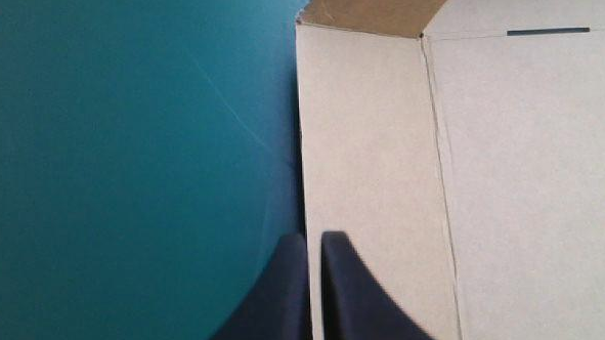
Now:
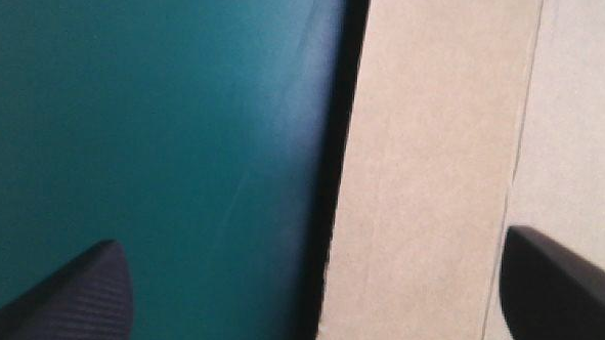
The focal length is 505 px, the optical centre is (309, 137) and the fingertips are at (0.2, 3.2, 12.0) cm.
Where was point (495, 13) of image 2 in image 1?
[400, 155]
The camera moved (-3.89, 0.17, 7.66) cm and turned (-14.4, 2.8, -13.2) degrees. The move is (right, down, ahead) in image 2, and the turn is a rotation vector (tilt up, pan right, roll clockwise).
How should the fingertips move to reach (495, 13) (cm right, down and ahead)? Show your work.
In image 1: (400, 155)
Lens distortion: small
With the camera's turn undone = (400, 155) rotated by (14.4, -2.8, 13.2) degrees = (384, 46)
Shift in x = 384 - 495 = -111 px
Pixels from centre = 384 - 309 = 75 px
Depth = (focal length * move right - pixels from centre * move ahead) / shift = (505 * (-3.89) - 75 * 7.66) / (-111) = (-1964.45 - 574.5) / (-111) = -2538.95 / (-111) = 22.9 cm
Right of the camera = (x - centre x) * depth / focal length = (495 - 309) * 22.9 / 505 = 8.4 cm
Down from the camera = (y - centre y) * depth / focal length = (13 - 137) * 22.9 / 505 = -5.6 cm
From the fingertips = (right, down, depth) - fingertips = (8.4, -5.6, 22.9) - (0.2, 3.2, 12.0) = (8.2, -8.8, 10.9) cm
Would the fingertips close on that exact spot? no
